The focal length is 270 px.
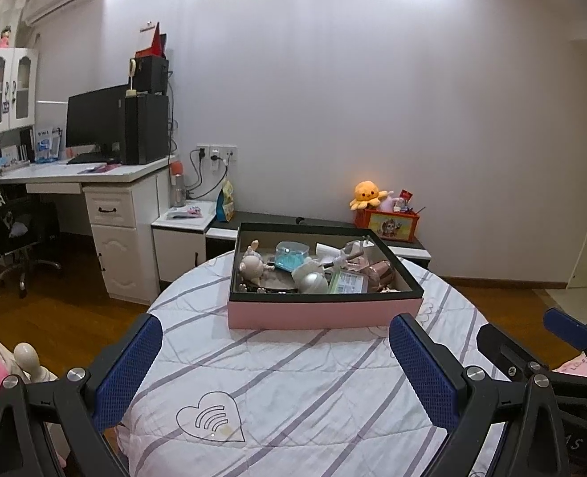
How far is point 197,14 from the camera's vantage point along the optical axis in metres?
1.145

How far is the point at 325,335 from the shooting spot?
359mm

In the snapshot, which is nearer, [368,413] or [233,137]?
[368,413]

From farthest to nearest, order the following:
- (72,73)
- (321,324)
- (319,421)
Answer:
(72,73) → (321,324) → (319,421)

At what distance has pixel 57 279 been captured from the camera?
4.339 ft

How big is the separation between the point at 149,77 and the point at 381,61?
1.260m

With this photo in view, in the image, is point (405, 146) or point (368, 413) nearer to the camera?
point (368, 413)

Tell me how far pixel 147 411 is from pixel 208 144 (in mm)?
1508

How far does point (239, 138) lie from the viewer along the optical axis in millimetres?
1472

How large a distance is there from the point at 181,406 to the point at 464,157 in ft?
6.170

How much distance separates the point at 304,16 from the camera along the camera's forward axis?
1174 millimetres

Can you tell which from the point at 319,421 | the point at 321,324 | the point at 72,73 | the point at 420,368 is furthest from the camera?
the point at 72,73

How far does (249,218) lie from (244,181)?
0.229 m

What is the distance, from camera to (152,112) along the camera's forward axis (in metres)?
1.177

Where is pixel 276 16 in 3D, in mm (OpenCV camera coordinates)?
(-66, -1250, 1175)

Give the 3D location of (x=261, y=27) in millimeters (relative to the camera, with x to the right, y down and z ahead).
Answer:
(-154, -1185, 1201)

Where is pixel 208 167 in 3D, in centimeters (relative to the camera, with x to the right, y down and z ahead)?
(-49.6, -41.9, 152.7)

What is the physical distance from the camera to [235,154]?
1508 mm

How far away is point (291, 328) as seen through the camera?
36.0 cm

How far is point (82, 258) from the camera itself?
62.96 inches

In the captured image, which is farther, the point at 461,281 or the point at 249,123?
the point at 461,281

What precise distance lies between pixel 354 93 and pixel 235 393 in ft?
5.013

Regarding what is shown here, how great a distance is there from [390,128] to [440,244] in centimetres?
86.0
